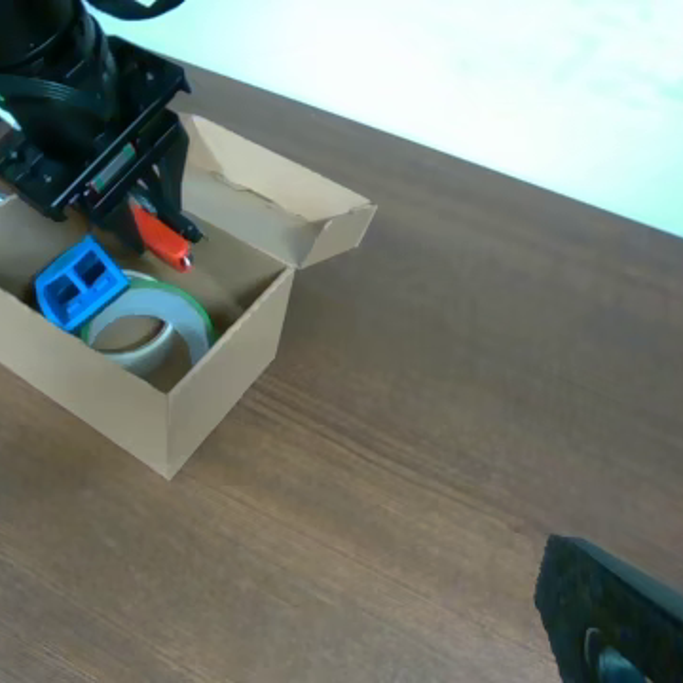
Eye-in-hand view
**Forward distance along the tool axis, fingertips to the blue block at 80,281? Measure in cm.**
30.5cm

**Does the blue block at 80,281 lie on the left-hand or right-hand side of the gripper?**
left

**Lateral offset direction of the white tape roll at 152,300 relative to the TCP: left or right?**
left

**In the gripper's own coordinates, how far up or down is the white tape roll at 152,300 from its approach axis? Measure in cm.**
down by 7.9cm

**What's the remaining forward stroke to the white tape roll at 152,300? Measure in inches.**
12.6in

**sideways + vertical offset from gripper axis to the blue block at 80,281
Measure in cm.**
left by 11.2cm; down by 6.0cm

